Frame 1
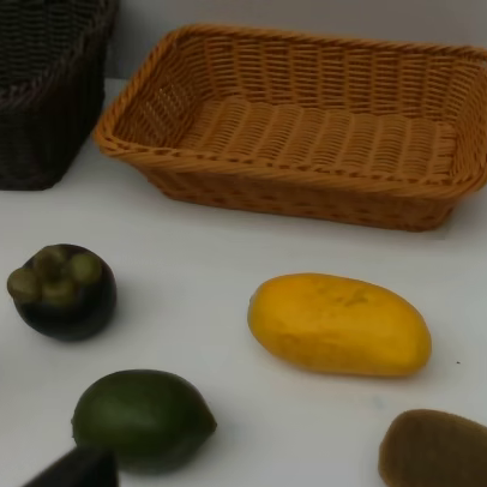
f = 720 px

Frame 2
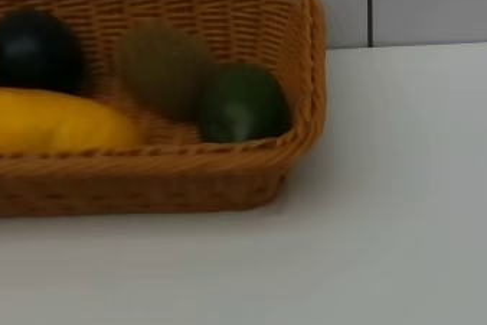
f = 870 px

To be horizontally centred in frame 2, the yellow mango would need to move right.
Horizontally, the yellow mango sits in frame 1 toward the right.
